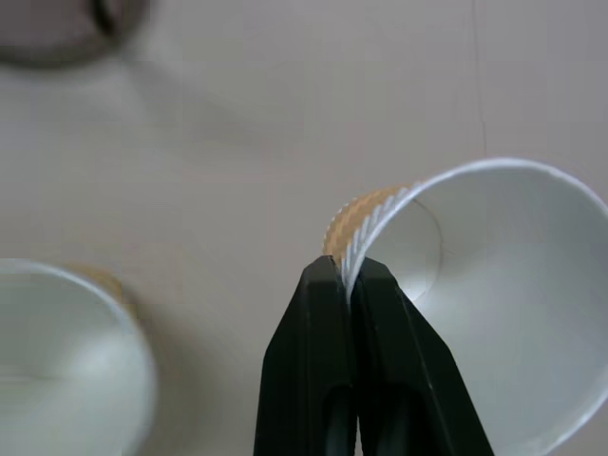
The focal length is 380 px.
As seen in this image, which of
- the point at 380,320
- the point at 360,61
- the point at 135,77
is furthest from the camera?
the point at 360,61

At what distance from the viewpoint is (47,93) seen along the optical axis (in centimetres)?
19.4

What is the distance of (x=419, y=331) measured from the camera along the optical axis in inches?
2.55

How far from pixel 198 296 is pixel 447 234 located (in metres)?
0.15

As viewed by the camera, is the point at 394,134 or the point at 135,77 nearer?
the point at 135,77

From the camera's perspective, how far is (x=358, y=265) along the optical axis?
0.254ft

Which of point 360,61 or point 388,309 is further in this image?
point 360,61

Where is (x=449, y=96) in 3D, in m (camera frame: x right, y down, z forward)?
(0.119, -0.106, 0.298)

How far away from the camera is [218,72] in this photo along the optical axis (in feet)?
0.74

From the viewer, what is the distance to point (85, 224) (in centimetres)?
20.7

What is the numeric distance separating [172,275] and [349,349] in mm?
185

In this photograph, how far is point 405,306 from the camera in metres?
0.07

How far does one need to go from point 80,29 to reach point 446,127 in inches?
10.08

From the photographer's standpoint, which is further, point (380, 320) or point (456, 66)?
point (456, 66)

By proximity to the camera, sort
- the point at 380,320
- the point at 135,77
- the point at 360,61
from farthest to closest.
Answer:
the point at 360,61
the point at 135,77
the point at 380,320

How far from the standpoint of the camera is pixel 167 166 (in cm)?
22.0

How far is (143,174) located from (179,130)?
1.29 inches

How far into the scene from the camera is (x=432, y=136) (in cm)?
29.5

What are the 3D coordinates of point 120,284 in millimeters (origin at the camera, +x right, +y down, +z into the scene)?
(-104, 32, 216)

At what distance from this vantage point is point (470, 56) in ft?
0.99

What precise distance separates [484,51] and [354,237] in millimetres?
305

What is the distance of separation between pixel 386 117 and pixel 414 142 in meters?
0.03

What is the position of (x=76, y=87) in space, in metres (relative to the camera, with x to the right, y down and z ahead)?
(-0.119, -0.075, 0.198)
